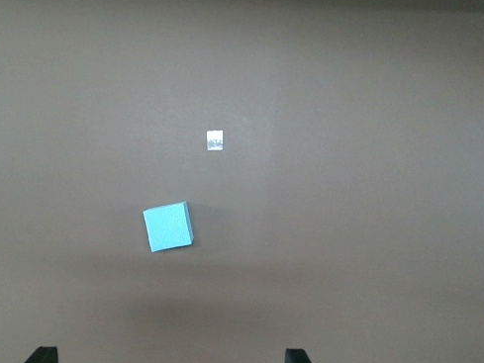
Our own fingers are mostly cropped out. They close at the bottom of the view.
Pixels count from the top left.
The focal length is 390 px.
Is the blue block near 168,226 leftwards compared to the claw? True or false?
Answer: true
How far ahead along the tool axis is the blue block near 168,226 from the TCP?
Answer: about 38.3 cm
